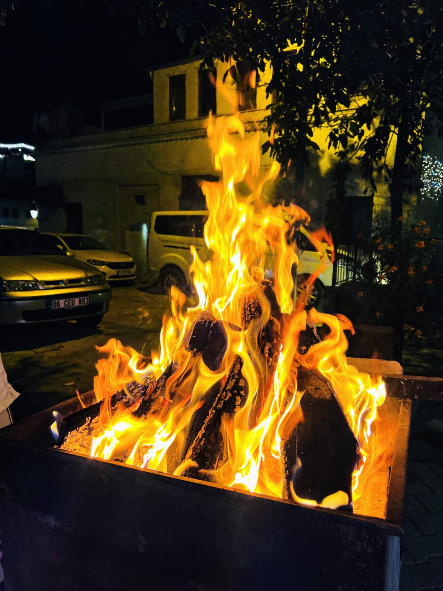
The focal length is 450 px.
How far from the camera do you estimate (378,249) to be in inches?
276

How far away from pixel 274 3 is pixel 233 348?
4.24 meters

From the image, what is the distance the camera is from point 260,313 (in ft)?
9.55

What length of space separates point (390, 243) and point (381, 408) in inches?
190

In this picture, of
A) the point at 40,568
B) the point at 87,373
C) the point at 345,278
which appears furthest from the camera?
the point at 345,278

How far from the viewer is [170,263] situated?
13.9m

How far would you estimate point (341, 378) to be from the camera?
2988 millimetres

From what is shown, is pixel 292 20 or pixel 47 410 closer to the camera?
pixel 47 410

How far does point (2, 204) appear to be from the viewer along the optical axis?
149 ft

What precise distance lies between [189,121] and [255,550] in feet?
62.0

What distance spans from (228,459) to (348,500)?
0.65m

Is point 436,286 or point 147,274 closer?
point 436,286

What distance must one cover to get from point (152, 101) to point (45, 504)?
21977 mm

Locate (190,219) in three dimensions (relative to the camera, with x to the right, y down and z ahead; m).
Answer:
(-0.95, -2.30, 13.51)

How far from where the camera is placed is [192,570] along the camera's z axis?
1.81 metres

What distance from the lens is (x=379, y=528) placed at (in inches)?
59.7

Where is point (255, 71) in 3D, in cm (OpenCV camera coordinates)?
(40, -264, 525)

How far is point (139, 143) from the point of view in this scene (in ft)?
66.7

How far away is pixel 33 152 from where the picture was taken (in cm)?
2520

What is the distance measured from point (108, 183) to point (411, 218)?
564 inches

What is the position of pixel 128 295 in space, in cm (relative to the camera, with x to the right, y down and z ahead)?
(-287, 1, 1370)

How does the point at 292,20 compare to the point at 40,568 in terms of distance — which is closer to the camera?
the point at 40,568

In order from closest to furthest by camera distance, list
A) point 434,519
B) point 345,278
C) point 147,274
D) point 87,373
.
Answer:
point 434,519 < point 87,373 < point 345,278 < point 147,274
